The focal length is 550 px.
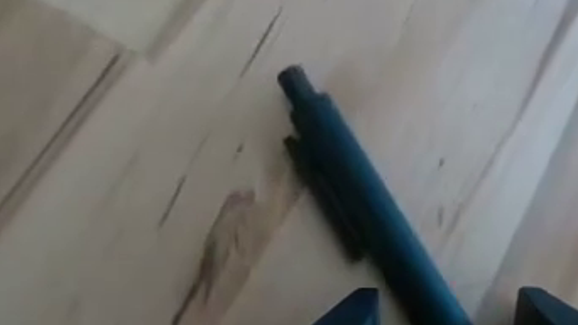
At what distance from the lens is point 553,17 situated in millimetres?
122

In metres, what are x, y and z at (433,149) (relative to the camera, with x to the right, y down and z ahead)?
(0.030, -0.003, 0.112)

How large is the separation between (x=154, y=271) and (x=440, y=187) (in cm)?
5.8

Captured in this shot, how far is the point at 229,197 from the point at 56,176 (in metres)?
0.033

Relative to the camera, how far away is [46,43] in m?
0.127

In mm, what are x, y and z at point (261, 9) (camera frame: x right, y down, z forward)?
(-5, -33, 127)

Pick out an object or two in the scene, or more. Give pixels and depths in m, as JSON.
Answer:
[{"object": "black pen", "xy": [411, 281], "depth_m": 0.098}]

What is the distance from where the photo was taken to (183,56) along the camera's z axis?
124mm

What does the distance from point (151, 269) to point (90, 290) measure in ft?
0.037

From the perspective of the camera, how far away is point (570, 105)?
0.114 meters

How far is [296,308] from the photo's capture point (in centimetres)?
10.2

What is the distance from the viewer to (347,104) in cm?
11.7

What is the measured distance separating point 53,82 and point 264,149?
0.148 feet

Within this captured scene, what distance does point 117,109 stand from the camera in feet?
0.393

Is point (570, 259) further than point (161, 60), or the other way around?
point (161, 60)

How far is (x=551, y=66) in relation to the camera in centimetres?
11.8
